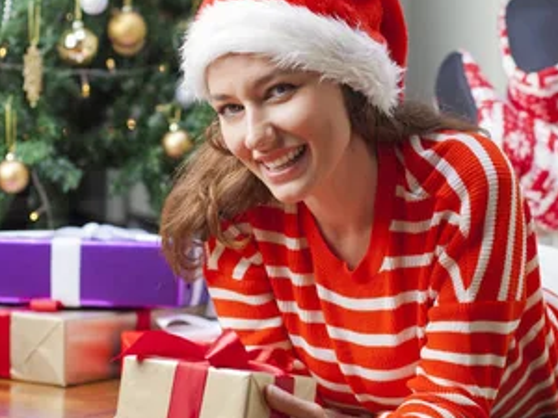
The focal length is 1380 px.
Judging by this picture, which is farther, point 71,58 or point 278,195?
point 71,58

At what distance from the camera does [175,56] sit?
9.59ft

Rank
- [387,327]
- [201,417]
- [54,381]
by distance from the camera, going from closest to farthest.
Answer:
[201,417]
[387,327]
[54,381]

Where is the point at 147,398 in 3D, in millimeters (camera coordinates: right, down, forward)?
(-138, 200, 1459)

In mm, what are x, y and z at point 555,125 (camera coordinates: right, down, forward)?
(544, -165, 2710)

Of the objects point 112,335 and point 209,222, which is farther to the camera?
point 112,335

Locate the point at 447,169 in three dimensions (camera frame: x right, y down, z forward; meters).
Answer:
(0.20, -0.05, 1.62)

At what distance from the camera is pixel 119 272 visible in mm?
2414

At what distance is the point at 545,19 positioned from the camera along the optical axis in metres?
2.71

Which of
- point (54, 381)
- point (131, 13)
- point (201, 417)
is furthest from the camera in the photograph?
point (131, 13)

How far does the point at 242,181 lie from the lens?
169cm

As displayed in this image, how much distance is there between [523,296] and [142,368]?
0.51 meters

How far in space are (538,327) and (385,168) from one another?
0.98ft

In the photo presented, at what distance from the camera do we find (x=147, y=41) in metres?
2.88

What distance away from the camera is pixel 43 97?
109 inches

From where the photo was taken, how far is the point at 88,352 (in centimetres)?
237

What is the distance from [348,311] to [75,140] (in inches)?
52.6

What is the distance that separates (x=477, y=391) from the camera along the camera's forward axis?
1585mm

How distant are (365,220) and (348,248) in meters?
0.04

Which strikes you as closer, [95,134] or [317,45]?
[317,45]

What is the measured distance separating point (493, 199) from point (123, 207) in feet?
6.76

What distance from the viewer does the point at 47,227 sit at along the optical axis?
9.65 feet

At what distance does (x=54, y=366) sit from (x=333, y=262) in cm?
79
